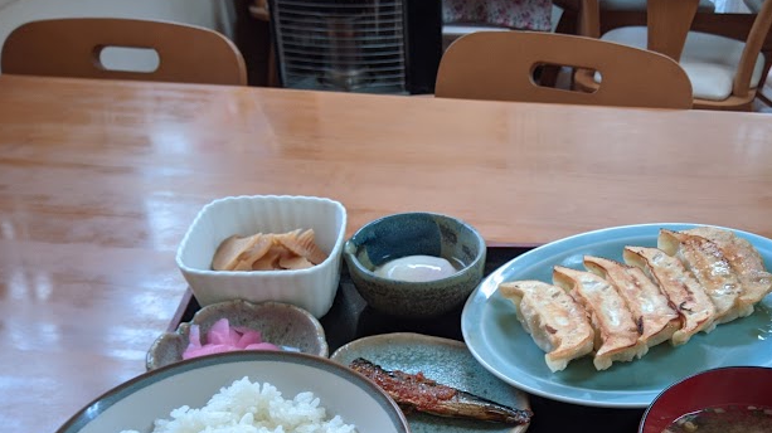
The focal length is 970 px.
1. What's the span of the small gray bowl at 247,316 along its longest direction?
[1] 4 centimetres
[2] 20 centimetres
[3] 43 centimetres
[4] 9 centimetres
[4]
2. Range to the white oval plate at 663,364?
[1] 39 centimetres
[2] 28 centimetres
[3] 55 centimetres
[3]
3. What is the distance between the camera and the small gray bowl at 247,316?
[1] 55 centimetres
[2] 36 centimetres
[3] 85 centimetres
[1]
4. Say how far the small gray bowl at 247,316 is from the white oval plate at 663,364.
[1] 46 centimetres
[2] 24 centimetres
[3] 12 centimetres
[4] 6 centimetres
[2]
